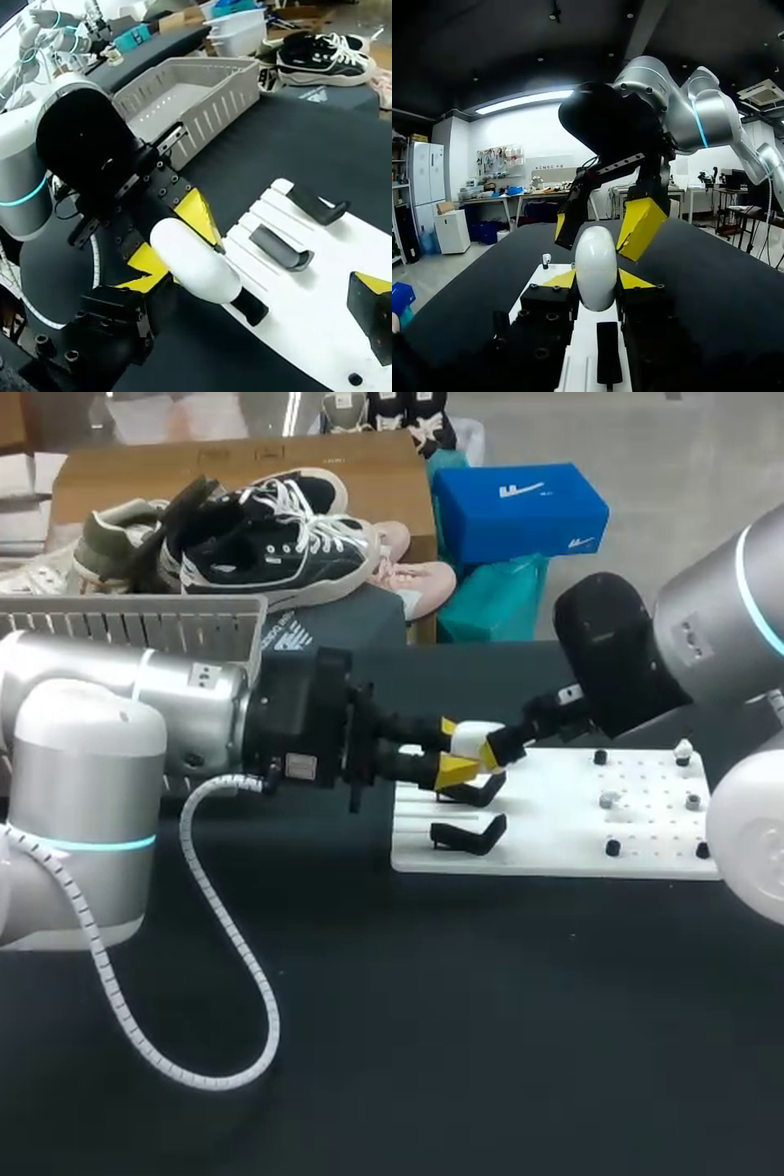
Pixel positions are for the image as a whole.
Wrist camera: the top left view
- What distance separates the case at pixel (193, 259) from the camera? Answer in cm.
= 10.7
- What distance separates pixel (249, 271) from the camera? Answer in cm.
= 23.0
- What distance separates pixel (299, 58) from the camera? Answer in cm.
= 53.6
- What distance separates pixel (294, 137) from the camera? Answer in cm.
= 32.1
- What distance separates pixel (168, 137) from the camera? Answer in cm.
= 18.6
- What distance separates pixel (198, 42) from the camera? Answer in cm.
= 118.1
